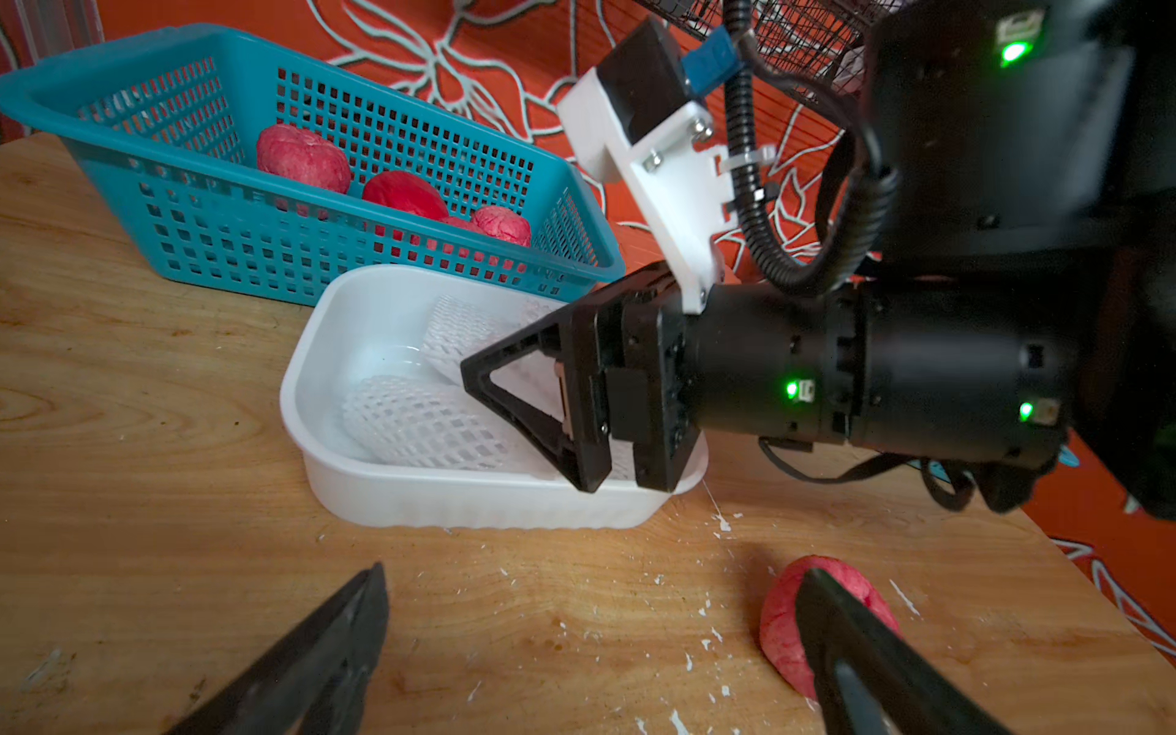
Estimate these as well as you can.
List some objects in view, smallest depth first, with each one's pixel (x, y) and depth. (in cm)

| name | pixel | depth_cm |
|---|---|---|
| white plastic container | [370, 321] | 28.4 |
| teal plastic basket | [166, 124] | 29.2 |
| red apple | [292, 152] | 33.5 |
| red apple | [406, 192] | 35.2 |
| red apple | [497, 222] | 39.0 |

